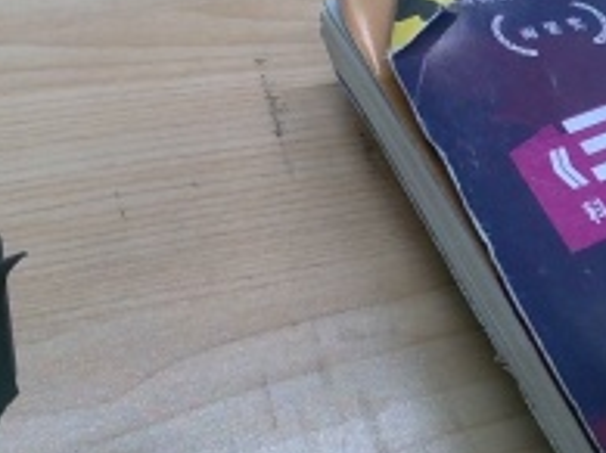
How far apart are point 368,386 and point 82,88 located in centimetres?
10.9

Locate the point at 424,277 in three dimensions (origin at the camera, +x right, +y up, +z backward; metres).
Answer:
(0.027, -0.012, -0.155)

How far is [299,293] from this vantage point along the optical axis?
0.492 ft

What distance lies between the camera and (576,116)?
0.485 ft

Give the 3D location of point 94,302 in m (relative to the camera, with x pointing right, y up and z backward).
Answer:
(-0.046, -0.017, -0.145)

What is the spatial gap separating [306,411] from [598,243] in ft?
0.210

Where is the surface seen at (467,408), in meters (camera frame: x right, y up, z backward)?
(0.032, -0.036, -0.138)

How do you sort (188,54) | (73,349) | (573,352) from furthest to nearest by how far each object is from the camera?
1. (188,54)
2. (73,349)
3. (573,352)

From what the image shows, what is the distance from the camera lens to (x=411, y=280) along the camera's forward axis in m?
0.154

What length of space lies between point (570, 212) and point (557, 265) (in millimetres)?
13

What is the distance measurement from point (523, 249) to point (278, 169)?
0.065 meters

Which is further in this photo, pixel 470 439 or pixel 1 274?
pixel 470 439

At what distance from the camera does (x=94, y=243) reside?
15.3 centimetres

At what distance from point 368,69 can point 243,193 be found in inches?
1.62

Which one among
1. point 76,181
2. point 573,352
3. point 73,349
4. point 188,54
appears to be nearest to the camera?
point 573,352

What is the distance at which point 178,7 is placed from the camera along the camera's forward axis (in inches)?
7.87

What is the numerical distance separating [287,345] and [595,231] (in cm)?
6.4

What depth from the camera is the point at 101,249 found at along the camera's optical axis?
15.2 cm

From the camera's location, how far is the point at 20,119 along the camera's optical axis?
17.2 centimetres

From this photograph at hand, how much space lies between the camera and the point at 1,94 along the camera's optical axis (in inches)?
6.96

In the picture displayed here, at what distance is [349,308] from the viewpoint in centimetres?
14.9

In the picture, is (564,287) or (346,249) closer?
(564,287)

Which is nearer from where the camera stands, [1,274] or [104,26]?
[1,274]
